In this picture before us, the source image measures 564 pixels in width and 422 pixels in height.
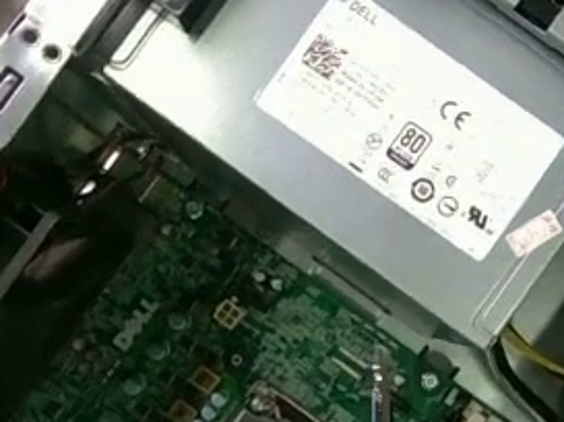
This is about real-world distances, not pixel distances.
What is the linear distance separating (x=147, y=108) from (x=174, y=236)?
14.0cm

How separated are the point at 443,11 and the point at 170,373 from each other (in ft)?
0.68

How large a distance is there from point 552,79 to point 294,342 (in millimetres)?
180

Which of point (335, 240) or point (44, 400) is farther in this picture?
point (44, 400)

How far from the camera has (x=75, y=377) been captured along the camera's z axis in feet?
1.22

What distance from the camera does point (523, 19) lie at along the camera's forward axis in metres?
0.23

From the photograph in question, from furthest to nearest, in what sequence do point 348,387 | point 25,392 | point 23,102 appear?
point 348,387 > point 25,392 > point 23,102

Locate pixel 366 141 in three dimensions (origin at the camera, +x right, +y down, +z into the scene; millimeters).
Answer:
(24, -19, 233)

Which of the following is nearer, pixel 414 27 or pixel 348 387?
pixel 414 27

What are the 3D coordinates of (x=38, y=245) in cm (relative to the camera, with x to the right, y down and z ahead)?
(-6.8, 1.0, 23.2)

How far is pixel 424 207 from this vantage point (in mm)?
230

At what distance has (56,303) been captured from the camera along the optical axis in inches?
11.49

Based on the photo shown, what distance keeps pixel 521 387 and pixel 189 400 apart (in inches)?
5.92

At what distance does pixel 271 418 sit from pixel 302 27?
18.9cm

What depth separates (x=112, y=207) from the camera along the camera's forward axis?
13.33 inches

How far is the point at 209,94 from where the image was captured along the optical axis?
9.33 inches

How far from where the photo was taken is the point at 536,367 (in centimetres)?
36.6

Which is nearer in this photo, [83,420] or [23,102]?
[23,102]

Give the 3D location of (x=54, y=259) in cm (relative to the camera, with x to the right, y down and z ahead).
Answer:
(-7.5, 1.7, 27.6)

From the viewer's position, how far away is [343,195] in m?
0.23

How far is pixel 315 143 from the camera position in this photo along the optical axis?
9.20 inches

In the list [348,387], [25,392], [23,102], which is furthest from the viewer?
[348,387]

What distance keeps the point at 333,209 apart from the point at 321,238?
16 millimetres
